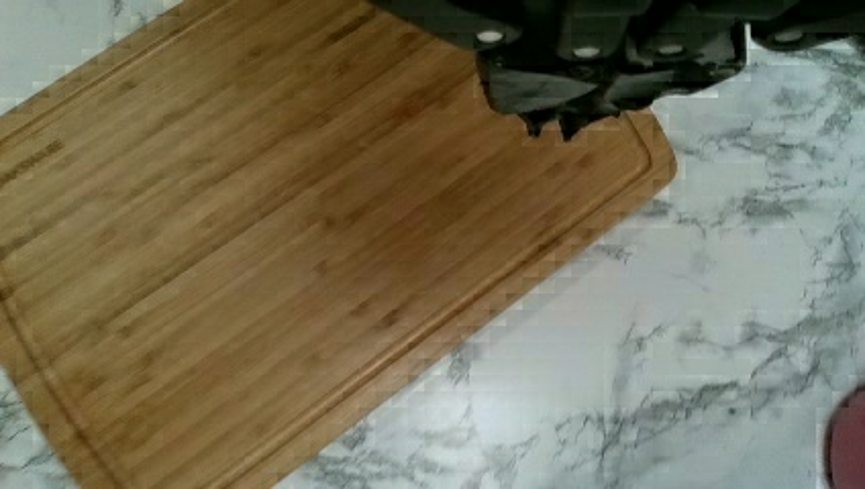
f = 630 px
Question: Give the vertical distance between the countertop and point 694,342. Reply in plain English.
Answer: Its height is 0.000 meters.

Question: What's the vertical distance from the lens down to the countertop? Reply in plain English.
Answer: It's 0.387 meters up.

